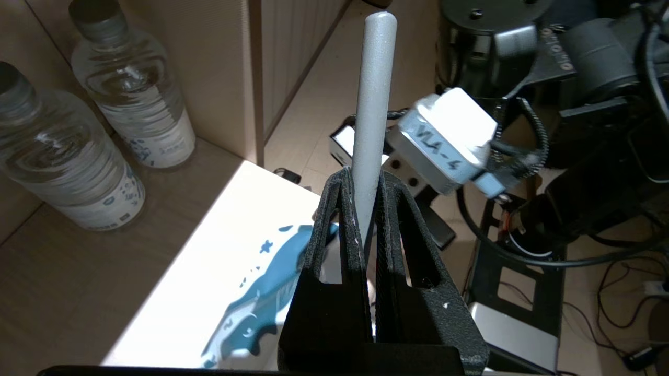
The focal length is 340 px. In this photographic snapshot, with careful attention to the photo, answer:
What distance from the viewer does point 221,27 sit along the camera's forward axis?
0.848 feet

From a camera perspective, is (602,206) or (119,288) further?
(602,206)

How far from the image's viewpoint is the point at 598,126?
0.232 meters

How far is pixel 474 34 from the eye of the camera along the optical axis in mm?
180

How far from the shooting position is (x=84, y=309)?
12.58 inches

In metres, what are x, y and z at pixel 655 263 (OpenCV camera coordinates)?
(1.298, 0.282, 1.350)

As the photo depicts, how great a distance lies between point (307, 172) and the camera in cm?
128.5

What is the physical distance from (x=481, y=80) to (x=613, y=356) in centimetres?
144.6

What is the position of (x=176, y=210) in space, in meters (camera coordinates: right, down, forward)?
(-0.172, 0.019, 0.377)

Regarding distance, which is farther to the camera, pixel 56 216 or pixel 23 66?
pixel 56 216

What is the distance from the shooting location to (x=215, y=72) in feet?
1.002

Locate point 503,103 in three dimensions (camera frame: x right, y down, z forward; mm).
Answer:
(110, -57, 217)

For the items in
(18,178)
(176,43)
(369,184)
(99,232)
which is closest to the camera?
(369,184)

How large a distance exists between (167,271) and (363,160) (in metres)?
0.302

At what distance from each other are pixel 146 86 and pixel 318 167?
100.3 centimetres

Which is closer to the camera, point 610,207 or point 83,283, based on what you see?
point 83,283

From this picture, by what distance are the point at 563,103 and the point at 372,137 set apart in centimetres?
17.8

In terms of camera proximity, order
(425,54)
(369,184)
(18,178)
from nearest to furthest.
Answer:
(369,184), (18,178), (425,54)

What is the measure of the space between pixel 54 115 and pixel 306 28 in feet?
3.590

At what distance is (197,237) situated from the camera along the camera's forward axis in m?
0.367

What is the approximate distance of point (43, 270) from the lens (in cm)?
32.8

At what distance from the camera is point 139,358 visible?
0.309 m

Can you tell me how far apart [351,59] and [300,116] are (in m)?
0.433
